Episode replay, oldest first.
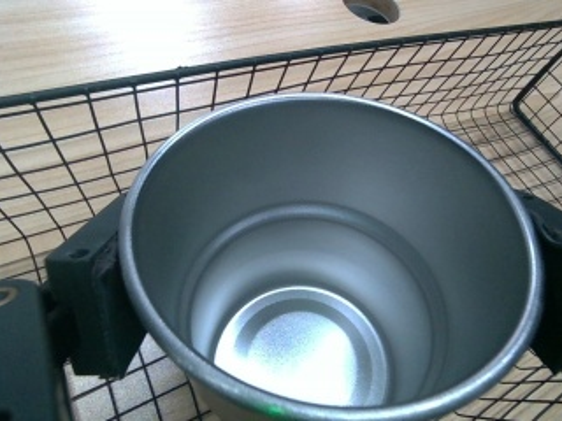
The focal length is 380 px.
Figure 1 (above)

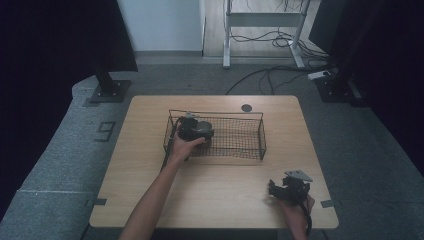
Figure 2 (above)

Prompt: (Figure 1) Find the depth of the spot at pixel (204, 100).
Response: Maybe 22.6 cm.

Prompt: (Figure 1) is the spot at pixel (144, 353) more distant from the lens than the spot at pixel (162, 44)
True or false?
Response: False.

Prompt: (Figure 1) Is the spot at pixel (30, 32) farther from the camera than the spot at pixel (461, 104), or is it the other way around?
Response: Probably the spot at pixel (461, 104).

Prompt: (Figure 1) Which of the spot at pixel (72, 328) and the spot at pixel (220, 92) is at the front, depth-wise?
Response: The nearer one is the spot at pixel (72, 328).

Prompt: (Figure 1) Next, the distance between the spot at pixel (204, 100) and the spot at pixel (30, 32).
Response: It's about 10.8 cm.

